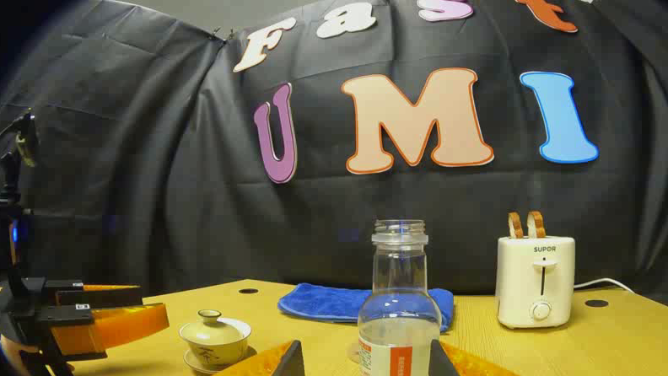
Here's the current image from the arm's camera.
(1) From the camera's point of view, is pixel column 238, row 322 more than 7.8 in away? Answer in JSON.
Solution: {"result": true}
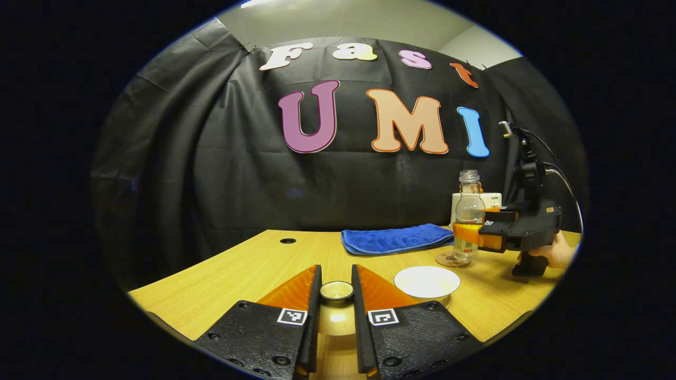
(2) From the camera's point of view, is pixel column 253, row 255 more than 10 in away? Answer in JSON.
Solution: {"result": true}
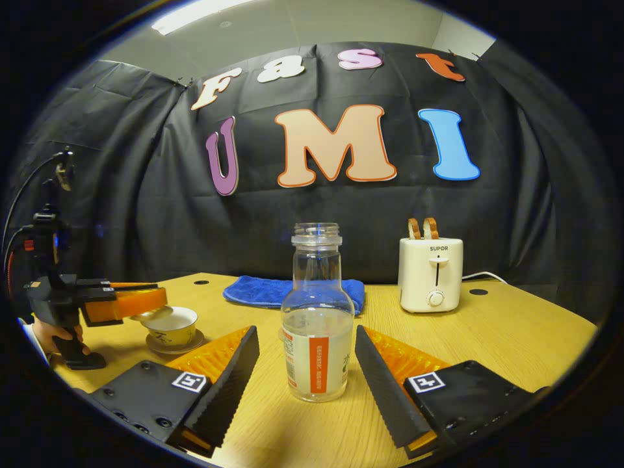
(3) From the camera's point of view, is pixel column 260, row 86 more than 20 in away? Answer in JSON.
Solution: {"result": true}
